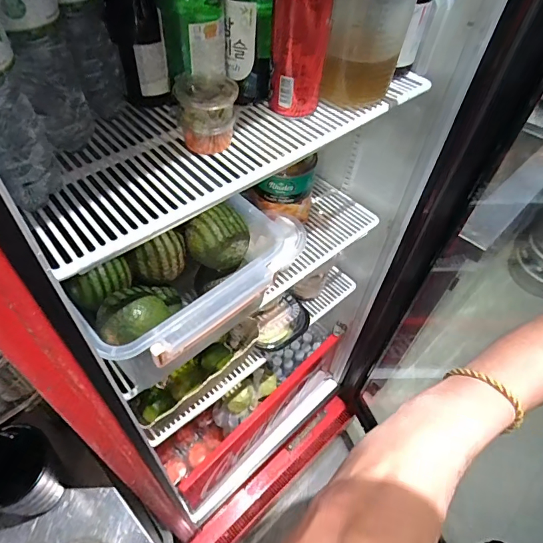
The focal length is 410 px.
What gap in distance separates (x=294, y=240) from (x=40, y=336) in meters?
0.451

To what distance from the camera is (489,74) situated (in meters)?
0.534

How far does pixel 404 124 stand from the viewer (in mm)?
636

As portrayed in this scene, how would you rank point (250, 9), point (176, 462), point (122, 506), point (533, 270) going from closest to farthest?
point (250, 9)
point (122, 506)
point (176, 462)
point (533, 270)

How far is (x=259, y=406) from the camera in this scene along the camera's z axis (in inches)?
37.30

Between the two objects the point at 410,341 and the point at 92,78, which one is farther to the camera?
the point at 410,341

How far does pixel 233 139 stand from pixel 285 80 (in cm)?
8.2

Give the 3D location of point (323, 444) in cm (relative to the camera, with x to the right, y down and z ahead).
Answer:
(15.9, 53.7, 129.8)

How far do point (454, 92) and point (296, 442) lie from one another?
98.3 centimetres

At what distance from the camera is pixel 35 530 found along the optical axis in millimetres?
473

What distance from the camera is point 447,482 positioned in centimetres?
24.0

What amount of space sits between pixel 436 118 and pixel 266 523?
1153mm

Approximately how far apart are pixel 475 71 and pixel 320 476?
1.187m

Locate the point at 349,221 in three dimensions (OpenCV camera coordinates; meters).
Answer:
(0.138, -0.089, 0.741)

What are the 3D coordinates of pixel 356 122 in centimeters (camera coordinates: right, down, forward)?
(9.8, -17.3, 47.9)

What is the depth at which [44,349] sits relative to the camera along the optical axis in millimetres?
253

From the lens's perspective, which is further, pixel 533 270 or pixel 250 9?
pixel 533 270

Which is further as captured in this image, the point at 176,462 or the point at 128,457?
the point at 176,462

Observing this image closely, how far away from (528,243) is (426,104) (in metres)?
1.260

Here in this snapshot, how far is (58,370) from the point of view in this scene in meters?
0.273

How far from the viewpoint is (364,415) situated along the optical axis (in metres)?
1.229

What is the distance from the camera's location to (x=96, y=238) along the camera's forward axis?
1.112 ft

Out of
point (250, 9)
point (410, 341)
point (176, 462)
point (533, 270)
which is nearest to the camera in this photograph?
point (250, 9)
